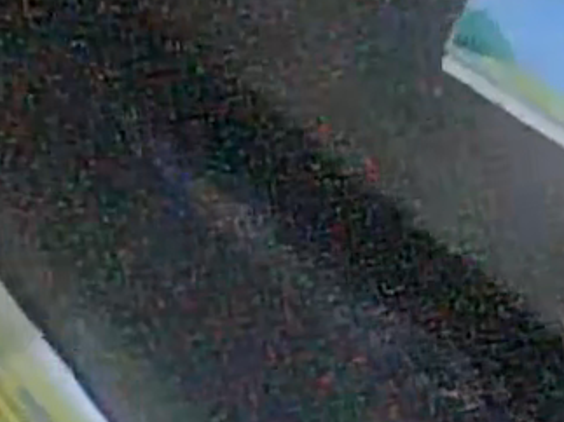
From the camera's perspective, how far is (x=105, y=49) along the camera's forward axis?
0.863 m

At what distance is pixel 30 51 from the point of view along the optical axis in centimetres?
90.7

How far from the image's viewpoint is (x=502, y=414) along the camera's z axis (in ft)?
2.297

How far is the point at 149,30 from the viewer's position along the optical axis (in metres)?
0.834

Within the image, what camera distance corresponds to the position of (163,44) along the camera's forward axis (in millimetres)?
831

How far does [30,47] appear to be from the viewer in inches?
35.69

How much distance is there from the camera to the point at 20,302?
99.5 cm

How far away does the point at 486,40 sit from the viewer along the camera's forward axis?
62.0cm

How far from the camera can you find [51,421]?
3.031ft
